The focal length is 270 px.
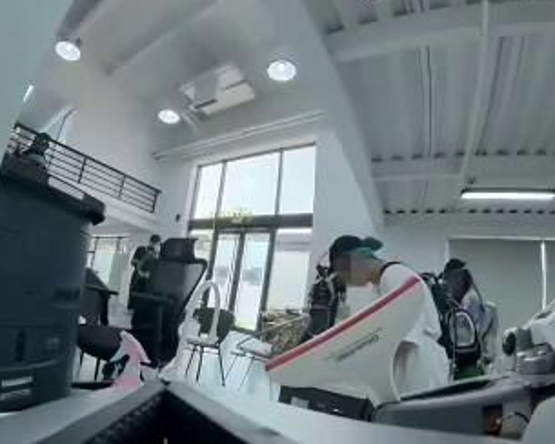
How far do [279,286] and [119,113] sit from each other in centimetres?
545.6

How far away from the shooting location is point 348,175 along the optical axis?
209.14 inches

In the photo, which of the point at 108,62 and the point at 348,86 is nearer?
the point at 348,86

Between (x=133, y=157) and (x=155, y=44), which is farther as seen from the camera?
(x=133, y=157)

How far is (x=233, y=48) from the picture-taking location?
4912 millimetres

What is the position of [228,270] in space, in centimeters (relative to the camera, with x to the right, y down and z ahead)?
(-103.6, 105.6, 596.2)

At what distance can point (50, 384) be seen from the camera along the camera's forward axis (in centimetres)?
52.7

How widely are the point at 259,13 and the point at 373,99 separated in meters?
3.194

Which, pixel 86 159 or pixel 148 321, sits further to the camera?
pixel 86 159

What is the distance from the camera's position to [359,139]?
2593 millimetres

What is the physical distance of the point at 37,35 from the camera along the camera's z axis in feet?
0.623

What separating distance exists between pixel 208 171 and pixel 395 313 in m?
7.037

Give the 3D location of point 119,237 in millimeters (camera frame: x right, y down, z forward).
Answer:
(-3949, 348, 6160)

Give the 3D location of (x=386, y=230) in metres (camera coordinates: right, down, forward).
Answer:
(1.825, 0.116, 4.830)

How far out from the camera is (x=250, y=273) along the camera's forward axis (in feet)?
19.070

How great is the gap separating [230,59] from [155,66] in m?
1.572

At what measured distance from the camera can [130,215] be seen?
20.232 ft

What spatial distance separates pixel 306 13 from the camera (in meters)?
1.423

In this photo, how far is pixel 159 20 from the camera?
13.528 feet

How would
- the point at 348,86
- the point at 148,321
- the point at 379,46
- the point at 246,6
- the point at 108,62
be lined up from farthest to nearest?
the point at 108,62
the point at 246,6
the point at 348,86
the point at 379,46
the point at 148,321

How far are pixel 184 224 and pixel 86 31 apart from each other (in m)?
4.874

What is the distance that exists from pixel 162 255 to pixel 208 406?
70.09 inches

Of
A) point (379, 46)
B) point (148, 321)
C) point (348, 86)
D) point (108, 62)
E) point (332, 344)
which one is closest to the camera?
point (332, 344)
